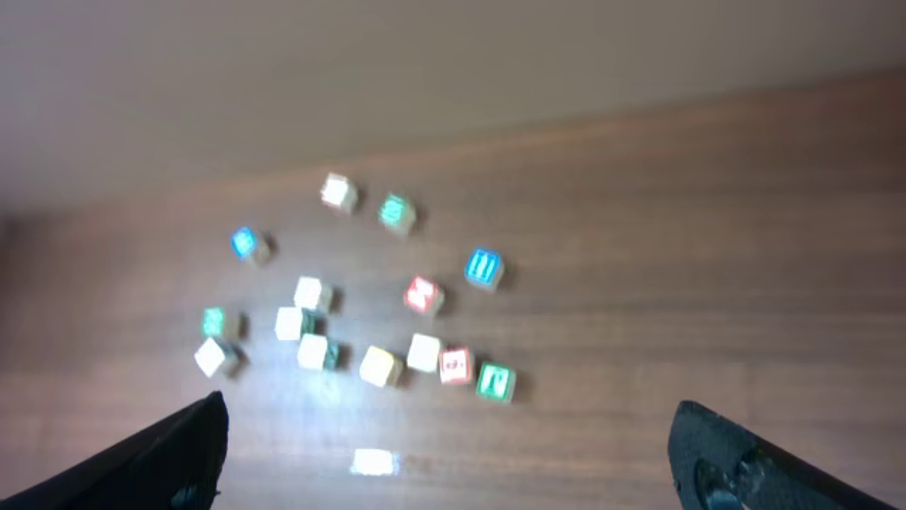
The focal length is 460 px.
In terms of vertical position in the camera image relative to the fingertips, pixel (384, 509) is further down.
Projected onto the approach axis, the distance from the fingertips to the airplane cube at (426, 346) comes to 316 millimetres.
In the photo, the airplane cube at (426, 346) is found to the left of the gripper.
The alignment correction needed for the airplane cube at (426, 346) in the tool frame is 25 millimetres to the left and 210 millimetres down.
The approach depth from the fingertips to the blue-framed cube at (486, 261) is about 365 millimetres.
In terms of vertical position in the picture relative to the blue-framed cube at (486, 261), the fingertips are further down.
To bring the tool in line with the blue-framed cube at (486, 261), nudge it right.
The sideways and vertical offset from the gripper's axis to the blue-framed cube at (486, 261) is 37 millimetres to the right and 137 millimetres down.
